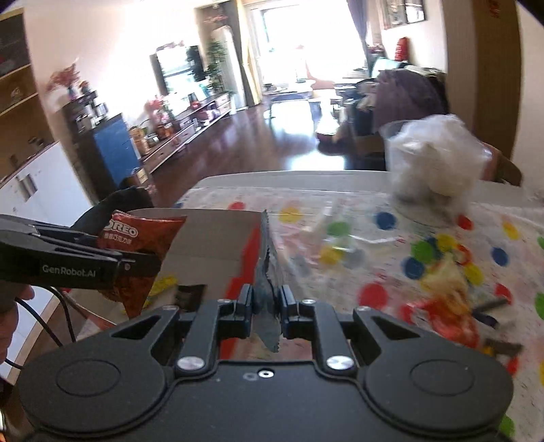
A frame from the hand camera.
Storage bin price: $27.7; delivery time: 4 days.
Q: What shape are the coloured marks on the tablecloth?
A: Round
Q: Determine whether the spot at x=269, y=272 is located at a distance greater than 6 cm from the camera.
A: Yes.
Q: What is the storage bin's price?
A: The storage bin's price is $27.7.
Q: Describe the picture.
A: A black gripper reaches over a table with a colourful dotted cloth, an open box-like container and scattered items, in a room with a bright window at the back.
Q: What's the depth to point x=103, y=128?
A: About 171.7 cm.
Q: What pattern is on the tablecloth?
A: Colourful dots
